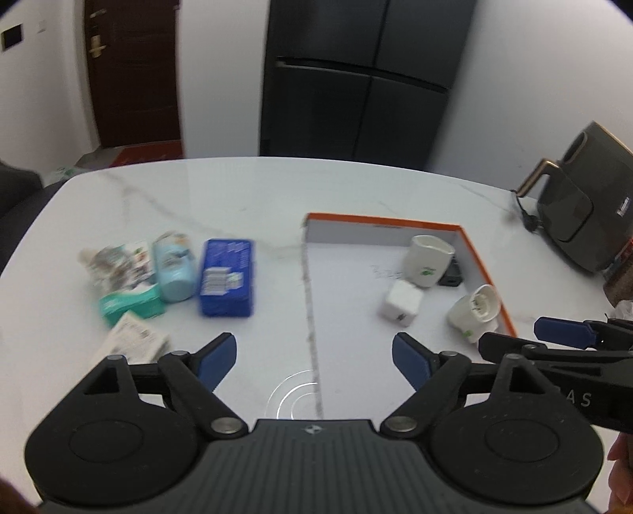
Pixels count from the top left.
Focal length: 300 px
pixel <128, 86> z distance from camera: 151.2cm.
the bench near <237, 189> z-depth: 45.9cm.
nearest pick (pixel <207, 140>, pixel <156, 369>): Pixel <156, 369>.
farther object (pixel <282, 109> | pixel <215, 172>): Pixel <282, 109>.
